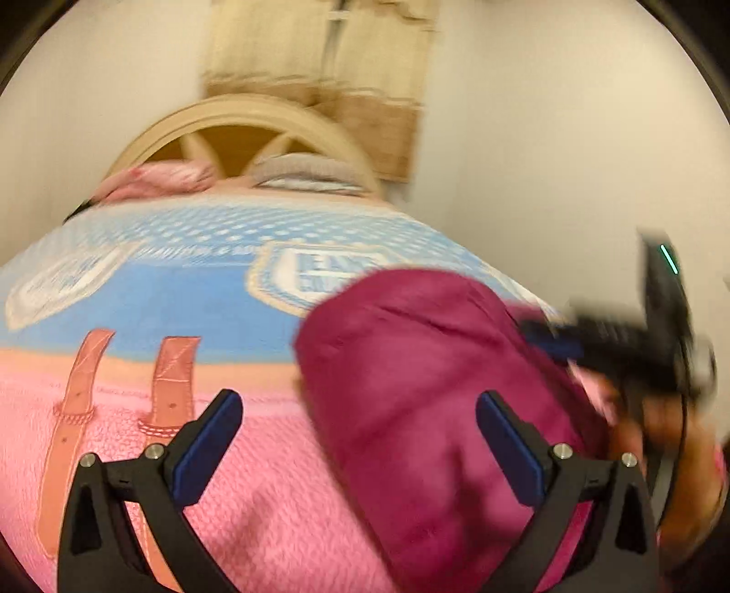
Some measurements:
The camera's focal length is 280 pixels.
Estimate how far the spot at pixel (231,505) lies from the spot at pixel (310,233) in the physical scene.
0.603 m

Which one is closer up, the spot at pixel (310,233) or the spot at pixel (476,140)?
The spot at pixel (310,233)

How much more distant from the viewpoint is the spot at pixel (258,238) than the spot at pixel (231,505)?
0.430 m

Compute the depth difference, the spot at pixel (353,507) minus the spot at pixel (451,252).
-0.622 m

